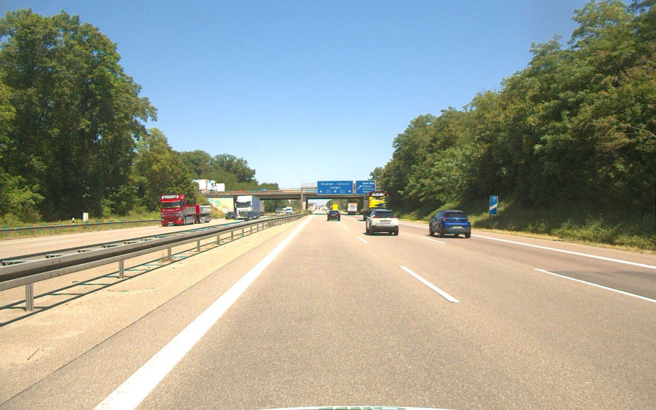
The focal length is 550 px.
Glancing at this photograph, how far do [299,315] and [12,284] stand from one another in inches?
152

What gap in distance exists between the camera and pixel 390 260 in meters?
17.3

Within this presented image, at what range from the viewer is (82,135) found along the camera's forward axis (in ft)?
259

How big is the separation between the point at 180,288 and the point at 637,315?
26.5 feet

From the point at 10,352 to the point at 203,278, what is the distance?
655 centimetres

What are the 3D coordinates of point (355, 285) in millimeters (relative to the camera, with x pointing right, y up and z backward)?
(463, -1643, -11328)

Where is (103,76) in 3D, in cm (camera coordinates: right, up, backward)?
(-3158, 1638, -7564)

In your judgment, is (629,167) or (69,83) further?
(69,83)

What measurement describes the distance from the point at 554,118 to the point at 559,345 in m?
39.7

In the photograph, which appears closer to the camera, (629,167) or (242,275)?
(242,275)

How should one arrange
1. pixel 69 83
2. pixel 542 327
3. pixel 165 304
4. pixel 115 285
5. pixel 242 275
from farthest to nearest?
pixel 69 83 → pixel 242 275 → pixel 115 285 → pixel 165 304 → pixel 542 327

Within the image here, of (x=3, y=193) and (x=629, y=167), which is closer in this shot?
(x=629, y=167)

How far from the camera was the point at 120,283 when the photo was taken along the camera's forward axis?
38.7ft

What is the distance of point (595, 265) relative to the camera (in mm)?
16545

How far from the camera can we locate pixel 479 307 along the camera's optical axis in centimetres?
902

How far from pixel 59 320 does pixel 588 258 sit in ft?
54.9

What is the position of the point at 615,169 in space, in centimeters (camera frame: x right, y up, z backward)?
(1632, 175, -3186)

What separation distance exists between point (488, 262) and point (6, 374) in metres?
14.3

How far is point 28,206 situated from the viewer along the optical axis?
237 feet

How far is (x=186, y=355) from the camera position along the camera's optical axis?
233 inches

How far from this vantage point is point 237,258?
58.3 feet

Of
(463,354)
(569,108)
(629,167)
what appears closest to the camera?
(463,354)

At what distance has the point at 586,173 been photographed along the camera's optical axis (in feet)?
118
